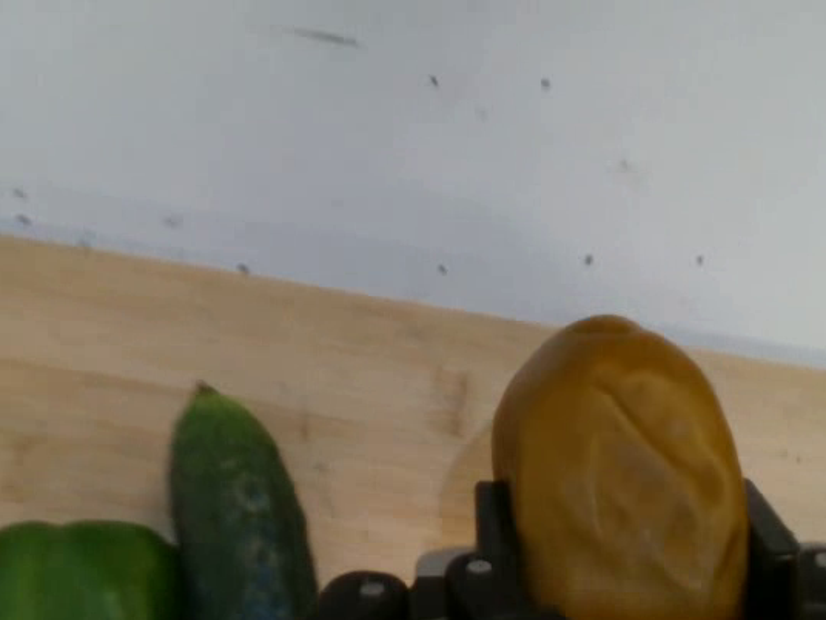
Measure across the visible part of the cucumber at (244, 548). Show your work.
Actual size ≈ 3.6 cm
Edges: (181, 557), (309, 539)
Size in pixels = √((309 − 181)² + (557 − 539)²) = 129 px
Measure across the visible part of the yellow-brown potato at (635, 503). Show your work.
Actual size ≈ 3.9 cm
Edges: (522, 542), (739, 468)
Size in pixels = √((739 − 522)² + (542 − 468)²) = 229 px
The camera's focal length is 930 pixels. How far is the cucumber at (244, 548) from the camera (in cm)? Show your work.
Distance from the camera = focal length × actual size ÷ size in pixels = 930 × 3.6 ÷ 129 = 26.0 cm
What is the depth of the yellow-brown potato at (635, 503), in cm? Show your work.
Distance from the camera = focal length × actual size ÷ size in pixels = 930 × 3.9 ÷ 229 = 15.8 cm
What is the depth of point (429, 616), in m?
0.139
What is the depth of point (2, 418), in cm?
32.2
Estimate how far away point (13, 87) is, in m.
0.381
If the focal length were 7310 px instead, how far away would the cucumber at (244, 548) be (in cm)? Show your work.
Distance from the camera = focal length × actual size ÷ size in pixels = 7310 × 3.6 ÷ 129 = 204.0 cm
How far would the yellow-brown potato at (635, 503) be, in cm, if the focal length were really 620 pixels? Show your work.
Distance from the camera = focal length × actual size ÷ size in pixels = 620 × 3.9 ÷ 229 = 10.6 cm
